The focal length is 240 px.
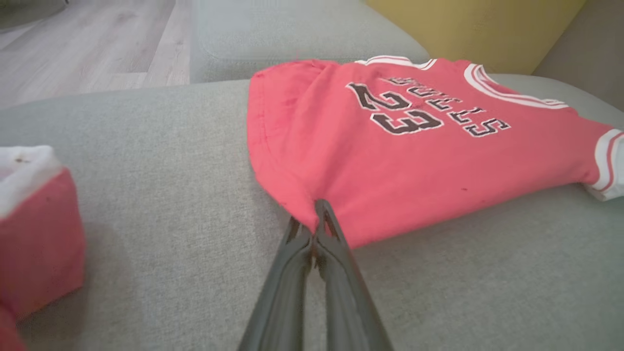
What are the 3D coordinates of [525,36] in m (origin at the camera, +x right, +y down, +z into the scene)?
(0.515, -0.363, 0.550)

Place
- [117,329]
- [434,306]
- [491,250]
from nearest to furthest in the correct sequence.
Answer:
1. [117,329]
2. [434,306]
3. [491,250]

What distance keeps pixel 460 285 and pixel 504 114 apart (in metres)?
0.232

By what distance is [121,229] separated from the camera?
5.94 inches

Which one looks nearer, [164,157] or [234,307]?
[234,307]

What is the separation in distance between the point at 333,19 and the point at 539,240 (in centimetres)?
59.8

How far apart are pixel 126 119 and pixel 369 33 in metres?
0.539

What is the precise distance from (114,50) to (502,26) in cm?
156.3

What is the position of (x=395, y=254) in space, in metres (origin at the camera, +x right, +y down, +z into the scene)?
(0.055, 0.047, 0.160)

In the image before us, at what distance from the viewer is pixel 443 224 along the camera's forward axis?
17.9cm

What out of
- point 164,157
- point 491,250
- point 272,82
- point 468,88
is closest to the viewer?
point 491,250

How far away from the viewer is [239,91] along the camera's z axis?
11.22 inches

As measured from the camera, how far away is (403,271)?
0.505ft

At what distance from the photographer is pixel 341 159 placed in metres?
0.181

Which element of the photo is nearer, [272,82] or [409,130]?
[409,130]

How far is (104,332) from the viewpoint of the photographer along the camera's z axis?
0.116 m

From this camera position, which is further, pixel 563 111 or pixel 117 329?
pixel 563 111

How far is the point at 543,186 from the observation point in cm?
20.1

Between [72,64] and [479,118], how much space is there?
154.4cm

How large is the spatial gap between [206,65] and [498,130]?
479 millimetres

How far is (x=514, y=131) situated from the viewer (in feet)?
0.795

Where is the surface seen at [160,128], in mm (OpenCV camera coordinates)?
(-146, -55, 223)

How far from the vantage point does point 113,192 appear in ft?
0.554
